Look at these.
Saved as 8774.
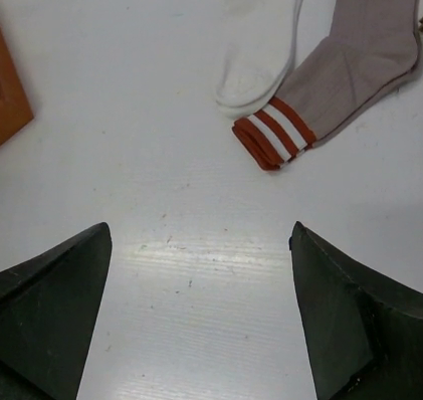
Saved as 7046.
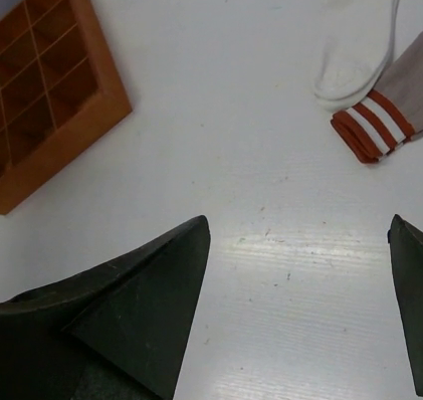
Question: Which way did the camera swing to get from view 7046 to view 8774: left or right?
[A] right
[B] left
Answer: A

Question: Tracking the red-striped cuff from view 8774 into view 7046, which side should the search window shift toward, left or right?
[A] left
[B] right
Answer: B

